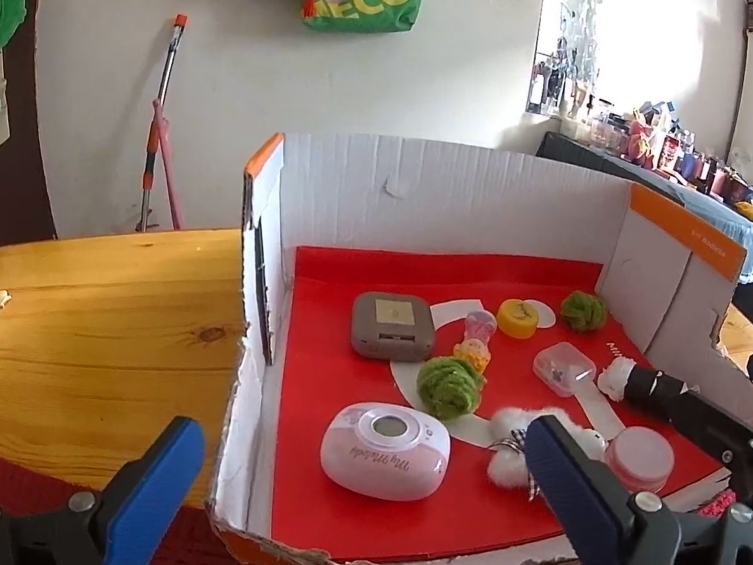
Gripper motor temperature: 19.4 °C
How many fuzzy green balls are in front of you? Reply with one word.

Two

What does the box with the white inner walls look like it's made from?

Cardboard

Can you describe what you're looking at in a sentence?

An open box with a red bottom holds an assortment of small items, such as a pink case, a grey case and a fluffy white toy, and it sits on a wooden table.

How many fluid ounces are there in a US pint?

A US pint holds 16 US fluid ounces.

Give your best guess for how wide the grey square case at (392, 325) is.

4.9 cm

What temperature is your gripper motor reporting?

19.4 °C

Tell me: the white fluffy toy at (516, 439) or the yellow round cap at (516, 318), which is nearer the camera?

The white fluffy toy is nearer the lens.

